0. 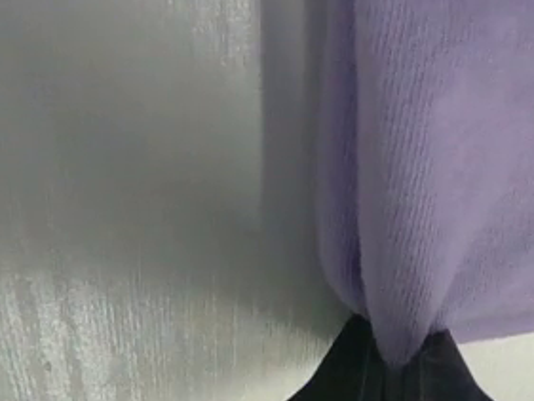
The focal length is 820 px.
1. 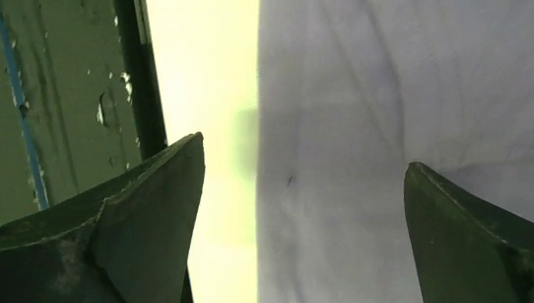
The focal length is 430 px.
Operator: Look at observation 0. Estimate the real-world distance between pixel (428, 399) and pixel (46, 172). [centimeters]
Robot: ~5.2 centimeters
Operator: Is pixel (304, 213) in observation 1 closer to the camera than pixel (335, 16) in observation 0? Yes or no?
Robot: no
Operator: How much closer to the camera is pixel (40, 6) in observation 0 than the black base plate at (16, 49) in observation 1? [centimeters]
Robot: 11.4 centimeters
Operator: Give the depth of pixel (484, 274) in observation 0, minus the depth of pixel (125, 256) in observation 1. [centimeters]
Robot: 4.1 centimeters
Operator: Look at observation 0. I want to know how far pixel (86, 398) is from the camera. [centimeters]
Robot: ~12.8 centimeters
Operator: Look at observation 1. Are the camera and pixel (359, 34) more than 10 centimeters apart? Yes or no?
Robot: yes
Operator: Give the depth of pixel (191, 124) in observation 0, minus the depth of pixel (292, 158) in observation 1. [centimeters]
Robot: -6.7 centimeters
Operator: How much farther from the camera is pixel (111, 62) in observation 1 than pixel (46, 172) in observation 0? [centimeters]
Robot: 8.8 centimeters
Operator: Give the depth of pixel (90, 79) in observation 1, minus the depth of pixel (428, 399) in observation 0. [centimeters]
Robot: 9.8 centimeters
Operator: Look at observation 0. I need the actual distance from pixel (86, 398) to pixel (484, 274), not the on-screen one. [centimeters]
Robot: ~6.6 centimeters
